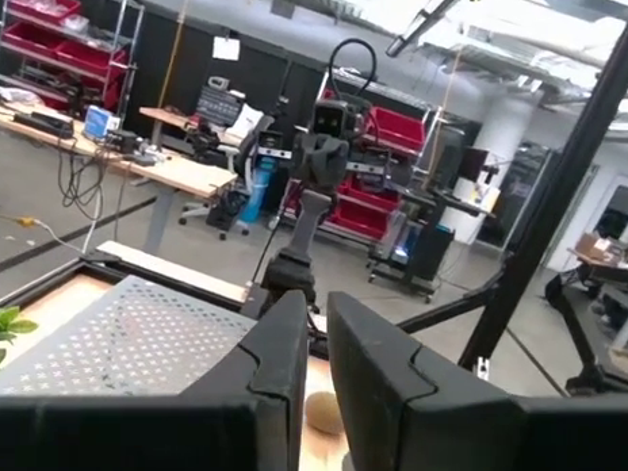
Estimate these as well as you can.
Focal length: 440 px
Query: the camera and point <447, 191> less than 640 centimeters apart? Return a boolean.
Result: true
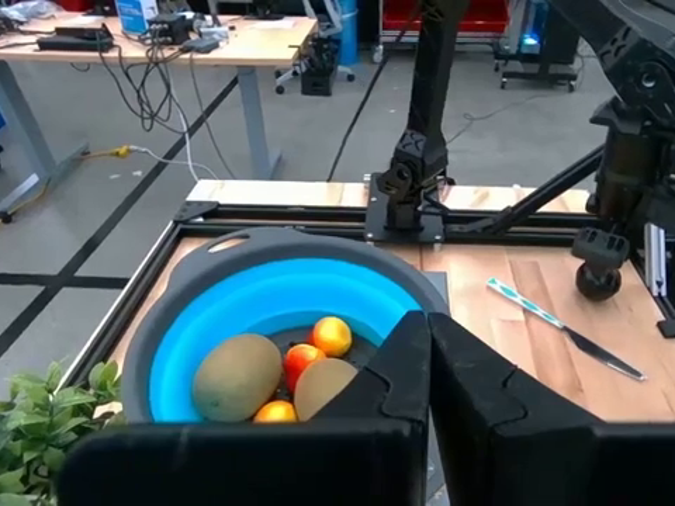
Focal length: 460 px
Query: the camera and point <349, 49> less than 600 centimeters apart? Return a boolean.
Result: true
